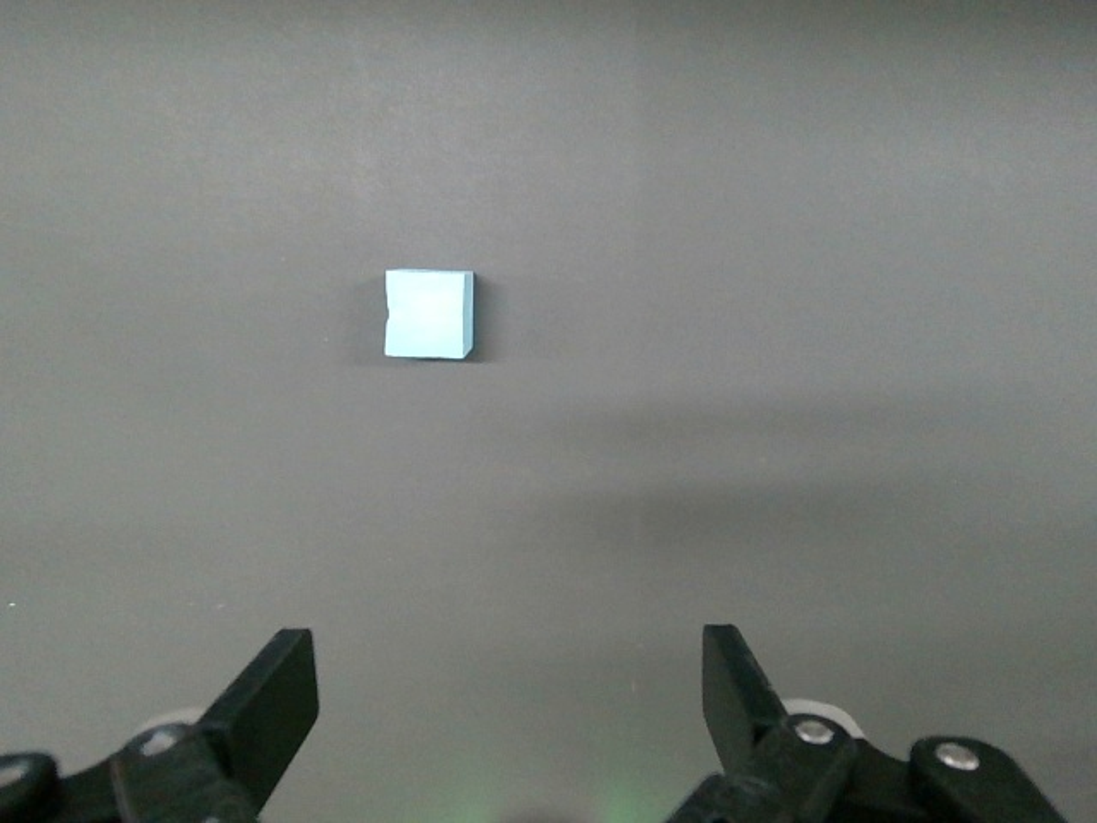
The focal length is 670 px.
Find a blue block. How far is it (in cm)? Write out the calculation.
Pixel: (429, 300)
Opposite edges: (428, 356), (430, 269)
Size in the image = sqrt((430 - 428)^2 + (356 - 269)^2) = 87 px
Real size: about 6.5 cm
Distance from the camera = focal length * real size / size in the image = 670 * 6.5 / 87 = 50.1 cm
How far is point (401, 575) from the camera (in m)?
0.595
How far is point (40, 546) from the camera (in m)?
0.584
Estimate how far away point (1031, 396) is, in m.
0.562
